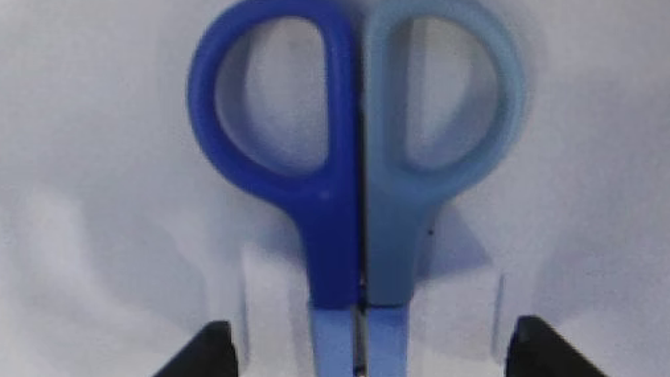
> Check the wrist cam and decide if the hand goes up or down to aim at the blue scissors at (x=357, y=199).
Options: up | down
up
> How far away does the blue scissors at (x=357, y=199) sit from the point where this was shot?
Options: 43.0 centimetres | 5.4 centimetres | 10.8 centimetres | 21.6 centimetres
10.8 centimetres
